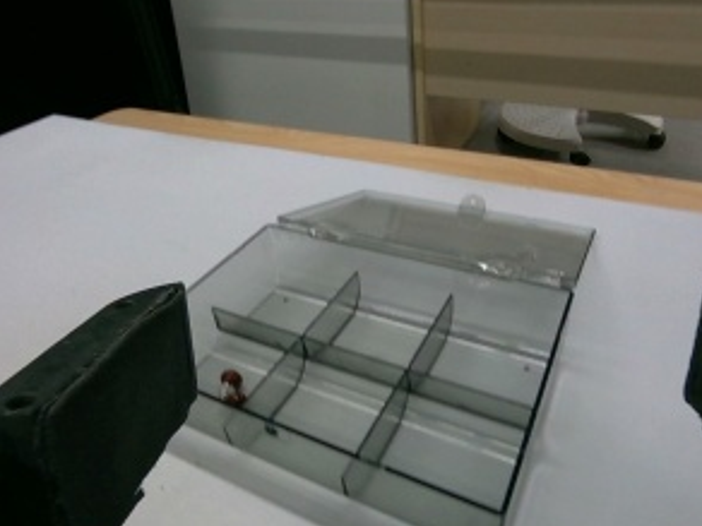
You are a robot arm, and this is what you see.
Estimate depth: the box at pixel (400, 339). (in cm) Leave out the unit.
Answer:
29.0
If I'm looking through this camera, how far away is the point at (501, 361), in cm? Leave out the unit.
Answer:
26.8
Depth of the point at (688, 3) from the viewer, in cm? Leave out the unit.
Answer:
110.3
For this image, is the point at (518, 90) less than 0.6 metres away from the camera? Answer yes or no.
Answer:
No.
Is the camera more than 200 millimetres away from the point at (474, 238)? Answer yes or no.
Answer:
Yes.
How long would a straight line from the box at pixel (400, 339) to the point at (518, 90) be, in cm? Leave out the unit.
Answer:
128.3
